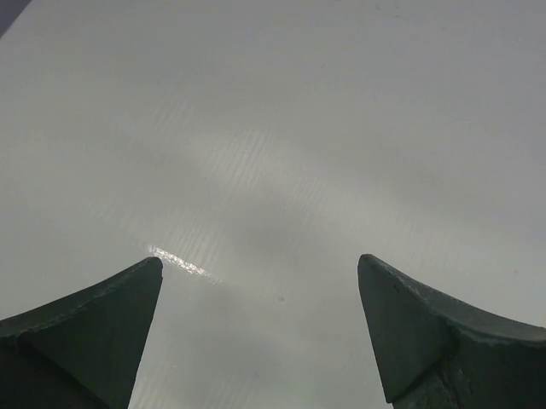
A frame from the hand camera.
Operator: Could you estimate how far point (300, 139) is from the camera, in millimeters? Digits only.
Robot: 272
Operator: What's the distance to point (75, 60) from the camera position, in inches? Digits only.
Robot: 10.8
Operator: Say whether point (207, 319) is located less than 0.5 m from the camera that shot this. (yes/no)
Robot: Yes.
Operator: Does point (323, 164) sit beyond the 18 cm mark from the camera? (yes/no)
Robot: Yes.
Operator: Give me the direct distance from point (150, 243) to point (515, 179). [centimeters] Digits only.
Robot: 30.3
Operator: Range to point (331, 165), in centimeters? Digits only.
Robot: 26.8
